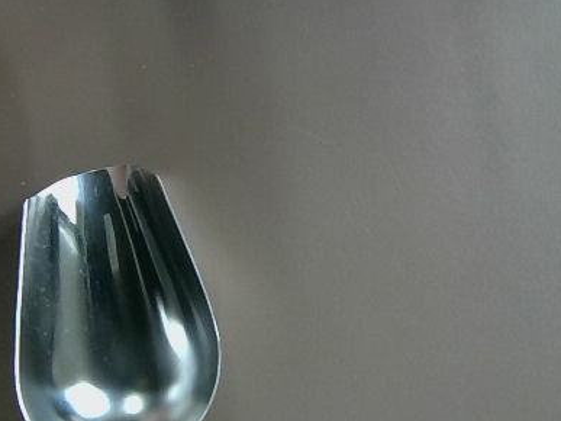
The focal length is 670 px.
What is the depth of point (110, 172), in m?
0.35
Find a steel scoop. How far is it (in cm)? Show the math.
Pixel: (113, 331)
Opposite edges: (15, 358), (221, 358)
Span in the image = 221 - 15 = 206 px
Real span ≈ 9.9 cm
Depth = focal length * real span / span in the image = 670 * 9.9 / 206 = 32.2 cm
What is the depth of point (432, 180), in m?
0.36
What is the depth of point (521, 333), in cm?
35.3
